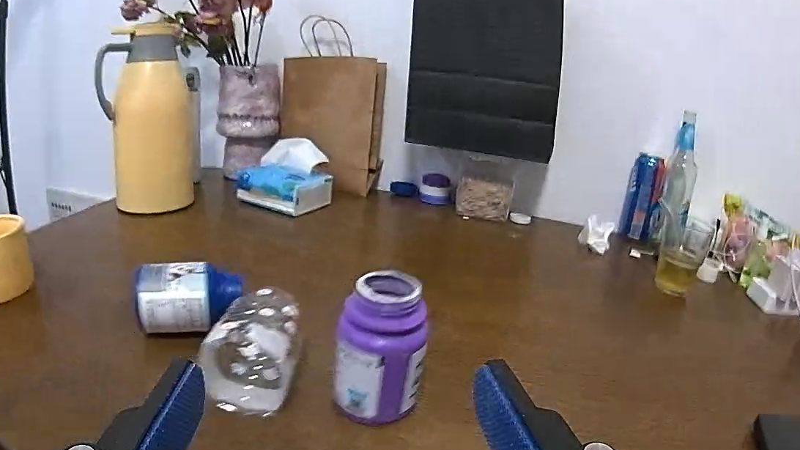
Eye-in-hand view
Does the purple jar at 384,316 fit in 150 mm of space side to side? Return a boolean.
True
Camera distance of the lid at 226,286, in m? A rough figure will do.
Looks like 0.38 m.
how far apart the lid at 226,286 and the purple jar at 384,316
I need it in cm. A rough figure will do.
It comes to 16 cm.
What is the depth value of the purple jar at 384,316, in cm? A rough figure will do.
28 cm or so.
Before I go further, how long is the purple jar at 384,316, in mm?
Around 109 mm, longest side.
